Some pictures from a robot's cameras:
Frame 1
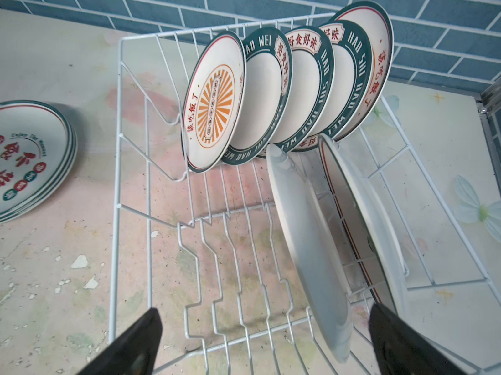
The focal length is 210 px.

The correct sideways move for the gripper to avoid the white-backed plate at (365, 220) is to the left.
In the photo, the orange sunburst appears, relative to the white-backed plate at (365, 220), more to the left.
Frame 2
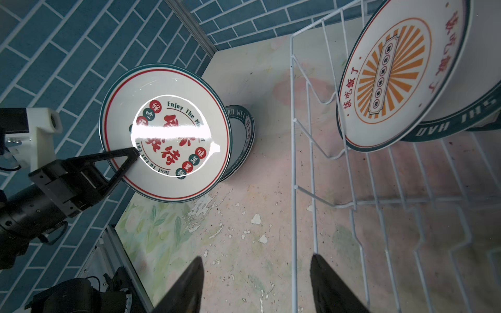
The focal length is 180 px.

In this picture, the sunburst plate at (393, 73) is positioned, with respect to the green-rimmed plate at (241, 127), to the right.
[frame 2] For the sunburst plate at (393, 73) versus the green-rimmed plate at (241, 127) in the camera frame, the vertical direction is up.
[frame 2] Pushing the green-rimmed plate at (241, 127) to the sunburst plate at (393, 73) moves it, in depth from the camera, closer
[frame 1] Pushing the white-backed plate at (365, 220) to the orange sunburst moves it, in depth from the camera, farther
